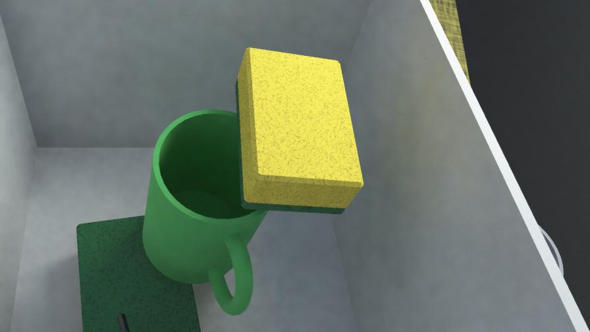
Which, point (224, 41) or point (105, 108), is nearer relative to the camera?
point (224, 41)

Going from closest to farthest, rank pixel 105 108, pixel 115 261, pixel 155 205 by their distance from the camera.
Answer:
pixel 155 205
pixel 115 261
pixel 105 108

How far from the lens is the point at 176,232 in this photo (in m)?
0.298

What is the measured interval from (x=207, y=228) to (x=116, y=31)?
17.2 centimetres

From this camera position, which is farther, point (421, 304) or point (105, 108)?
point (105, 108)

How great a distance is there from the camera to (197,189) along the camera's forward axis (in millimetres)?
394

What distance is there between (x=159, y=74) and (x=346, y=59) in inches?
5.85

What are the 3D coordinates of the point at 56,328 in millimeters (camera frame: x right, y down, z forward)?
(-166, 113, 368)

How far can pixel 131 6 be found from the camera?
35.4cm

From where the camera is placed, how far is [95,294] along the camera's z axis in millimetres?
347

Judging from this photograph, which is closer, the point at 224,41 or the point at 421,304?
the point at 421,304

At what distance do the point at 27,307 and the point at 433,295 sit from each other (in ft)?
0.910

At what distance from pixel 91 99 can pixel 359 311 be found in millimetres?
267

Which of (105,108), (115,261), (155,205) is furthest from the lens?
(105,108)

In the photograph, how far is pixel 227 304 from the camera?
31.8 cm

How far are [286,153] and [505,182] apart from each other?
104 millimetres

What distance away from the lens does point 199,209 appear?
389 millimetres

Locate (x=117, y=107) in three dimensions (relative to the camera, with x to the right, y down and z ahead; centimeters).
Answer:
(-14.4, -4.8, 42.8)

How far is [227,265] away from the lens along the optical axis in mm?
353

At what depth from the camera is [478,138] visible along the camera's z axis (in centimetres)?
25.9

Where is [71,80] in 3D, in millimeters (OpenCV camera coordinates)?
(-168, -65, 397)

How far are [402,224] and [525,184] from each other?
766 millimetres

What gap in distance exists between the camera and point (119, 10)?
35.5 centimetres
